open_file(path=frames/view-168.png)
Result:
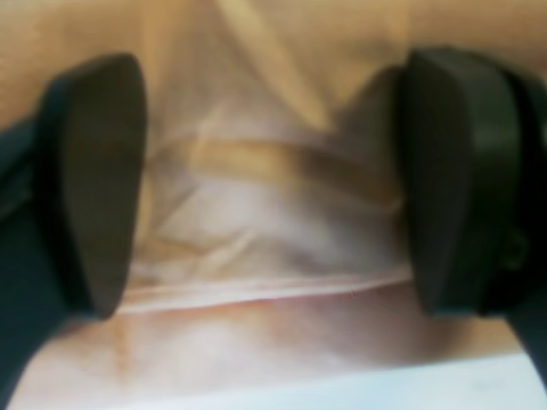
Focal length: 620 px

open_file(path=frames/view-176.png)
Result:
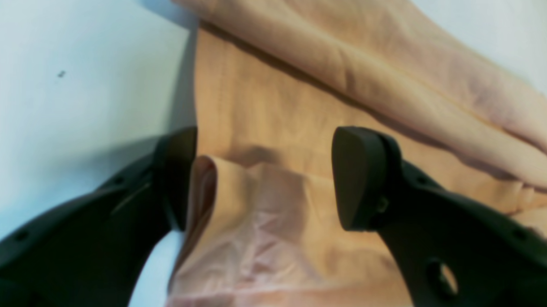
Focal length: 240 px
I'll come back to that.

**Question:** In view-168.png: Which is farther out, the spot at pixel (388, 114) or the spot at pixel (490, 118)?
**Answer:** The spot at pixel (388, 114)

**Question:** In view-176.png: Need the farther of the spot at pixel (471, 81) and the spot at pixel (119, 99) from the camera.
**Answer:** The spot at pixel (471, 81)

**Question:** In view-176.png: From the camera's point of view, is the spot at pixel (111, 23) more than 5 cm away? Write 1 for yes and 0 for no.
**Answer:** 1

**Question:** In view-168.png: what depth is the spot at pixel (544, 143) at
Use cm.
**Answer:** 8.0 cm

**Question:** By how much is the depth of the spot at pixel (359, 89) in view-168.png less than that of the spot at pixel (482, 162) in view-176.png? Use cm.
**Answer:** 7.2 cm

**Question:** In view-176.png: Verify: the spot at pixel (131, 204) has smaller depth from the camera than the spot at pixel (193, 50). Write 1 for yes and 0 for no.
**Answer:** 1

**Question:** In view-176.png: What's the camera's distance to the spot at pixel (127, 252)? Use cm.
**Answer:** 7.1 cm

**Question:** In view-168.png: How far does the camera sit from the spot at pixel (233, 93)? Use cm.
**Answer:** 10.6 cm

